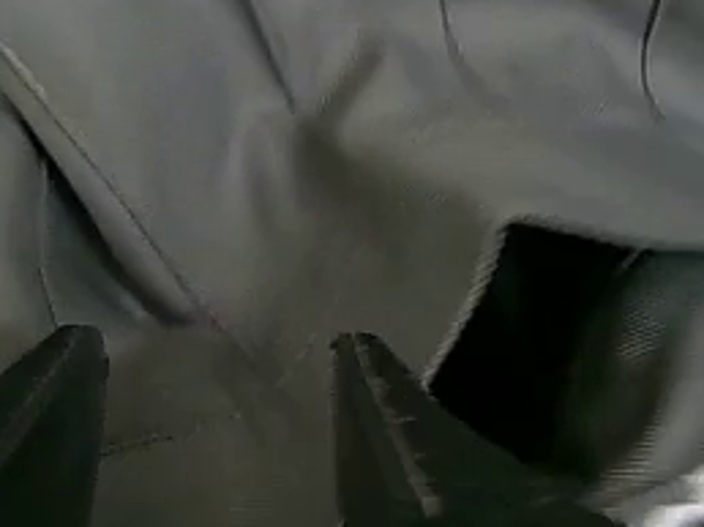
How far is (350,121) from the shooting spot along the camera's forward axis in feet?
0.743

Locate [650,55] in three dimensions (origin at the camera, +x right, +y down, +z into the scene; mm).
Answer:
(69, -49, 254)

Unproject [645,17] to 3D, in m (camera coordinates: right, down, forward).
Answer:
(0.068, -0.057, 0.253)

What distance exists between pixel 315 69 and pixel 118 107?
45 mm

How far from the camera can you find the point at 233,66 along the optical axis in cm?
22.2

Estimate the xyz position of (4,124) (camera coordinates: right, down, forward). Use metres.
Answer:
(-0.065, -0.026, 0.195)

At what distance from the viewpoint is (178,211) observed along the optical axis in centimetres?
21.7

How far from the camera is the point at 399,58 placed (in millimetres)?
233

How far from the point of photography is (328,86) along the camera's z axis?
0.230 metres

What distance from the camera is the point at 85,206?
20.6 cm

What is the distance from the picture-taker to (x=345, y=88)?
9.03 inches

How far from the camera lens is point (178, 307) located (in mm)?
217

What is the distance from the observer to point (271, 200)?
0.225 m
